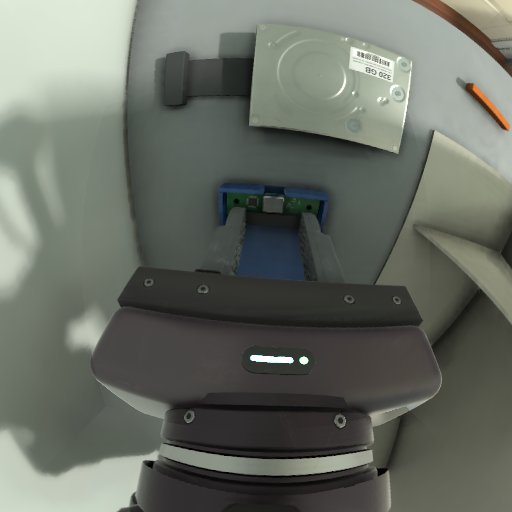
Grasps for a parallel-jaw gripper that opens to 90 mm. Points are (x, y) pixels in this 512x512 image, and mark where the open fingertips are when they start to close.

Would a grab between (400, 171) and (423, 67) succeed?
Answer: No

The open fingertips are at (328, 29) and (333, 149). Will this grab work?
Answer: Yes

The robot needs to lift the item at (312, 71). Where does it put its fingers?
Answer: [[322, 149], [336, 30]]

